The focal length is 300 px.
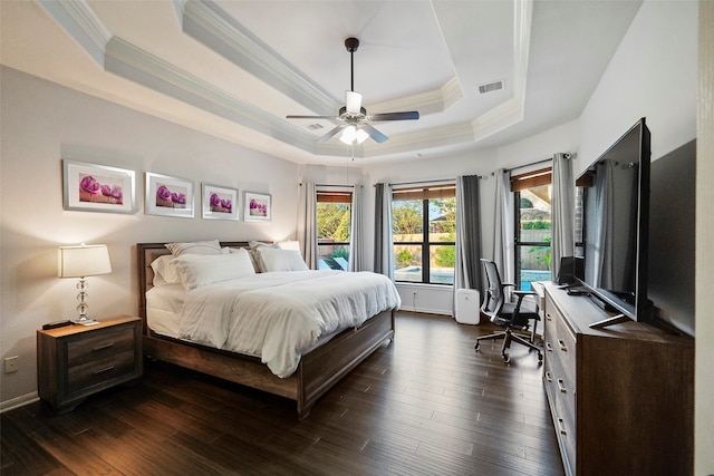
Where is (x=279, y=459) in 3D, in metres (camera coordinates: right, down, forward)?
(-0.47, 1.34, 1.78)

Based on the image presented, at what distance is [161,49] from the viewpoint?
2451 millimetres

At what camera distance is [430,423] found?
2.13 m

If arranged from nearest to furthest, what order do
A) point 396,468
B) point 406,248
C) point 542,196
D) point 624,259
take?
point 624,259
point 396,468
point 542,196
point 406,248

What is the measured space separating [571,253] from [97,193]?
496 cm

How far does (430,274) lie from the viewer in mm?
5352

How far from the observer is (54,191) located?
2.54 meters

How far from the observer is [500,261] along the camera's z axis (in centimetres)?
443

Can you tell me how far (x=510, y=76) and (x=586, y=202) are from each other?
5.64ft

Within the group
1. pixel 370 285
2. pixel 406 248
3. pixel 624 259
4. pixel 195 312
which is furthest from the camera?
pixel 406 248

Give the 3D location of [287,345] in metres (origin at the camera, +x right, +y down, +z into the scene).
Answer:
(-0.50, 0.76, 2.11)

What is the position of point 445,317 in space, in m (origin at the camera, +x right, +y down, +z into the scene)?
(1.49, 1.33, 4.98)

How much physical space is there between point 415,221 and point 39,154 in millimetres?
4818

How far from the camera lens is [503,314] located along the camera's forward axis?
10.8ft

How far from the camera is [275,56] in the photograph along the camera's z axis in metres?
2.87

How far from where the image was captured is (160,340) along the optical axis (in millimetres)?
2930

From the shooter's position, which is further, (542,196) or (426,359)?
(542,196)

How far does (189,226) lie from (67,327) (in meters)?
1.56

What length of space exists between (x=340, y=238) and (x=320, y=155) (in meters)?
1.63

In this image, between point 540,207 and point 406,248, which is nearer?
point 540,207

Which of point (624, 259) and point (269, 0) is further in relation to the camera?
point (269, 0)

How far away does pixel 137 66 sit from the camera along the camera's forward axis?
103 inches

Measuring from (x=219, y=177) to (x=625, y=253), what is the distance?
4.21m
